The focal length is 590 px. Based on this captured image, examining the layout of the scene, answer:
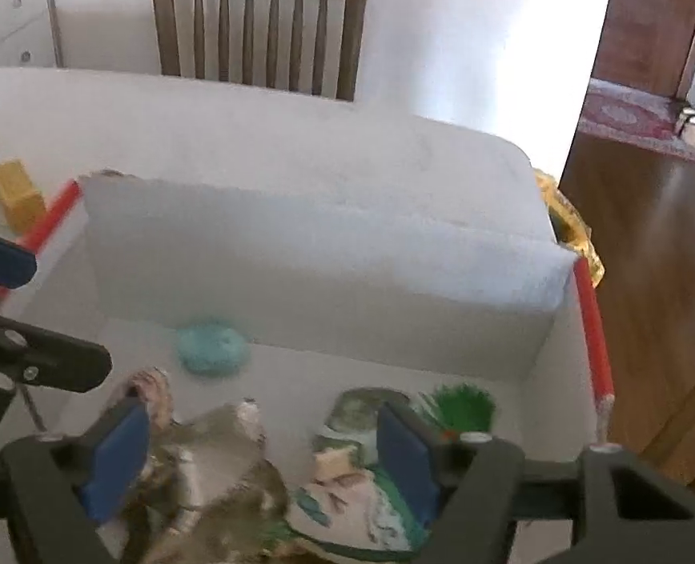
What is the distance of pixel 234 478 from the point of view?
0.831 feet

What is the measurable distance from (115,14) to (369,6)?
596 mm

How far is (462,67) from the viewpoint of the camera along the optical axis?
49.55 inches

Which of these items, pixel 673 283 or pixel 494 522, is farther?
pixel 673 283

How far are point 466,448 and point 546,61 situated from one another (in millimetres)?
1303

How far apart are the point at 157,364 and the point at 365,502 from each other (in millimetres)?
167

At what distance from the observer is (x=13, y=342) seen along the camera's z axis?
14.4cm

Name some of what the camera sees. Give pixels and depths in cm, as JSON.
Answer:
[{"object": "foil", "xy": [214, 487], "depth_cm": 24.3}, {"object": "face pouch", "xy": [343, 511], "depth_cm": 23.8}, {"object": "teal toy", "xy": [210, 349], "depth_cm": 33.8}]

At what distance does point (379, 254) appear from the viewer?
0.313 meters

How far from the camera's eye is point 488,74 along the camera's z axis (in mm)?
1260

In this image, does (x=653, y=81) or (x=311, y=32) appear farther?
(x=653, y=81)

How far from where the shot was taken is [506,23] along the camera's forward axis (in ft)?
3.849

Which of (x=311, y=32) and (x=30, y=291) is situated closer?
(x=30, y=291)

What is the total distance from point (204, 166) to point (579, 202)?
1719mm

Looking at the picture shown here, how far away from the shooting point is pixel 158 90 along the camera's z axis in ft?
2.010

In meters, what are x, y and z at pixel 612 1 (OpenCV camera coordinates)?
(1.297, -1.297, 2.401)

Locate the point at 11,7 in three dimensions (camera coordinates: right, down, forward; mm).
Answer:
(-713, -606, 1050)

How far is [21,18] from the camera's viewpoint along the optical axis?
1.093m
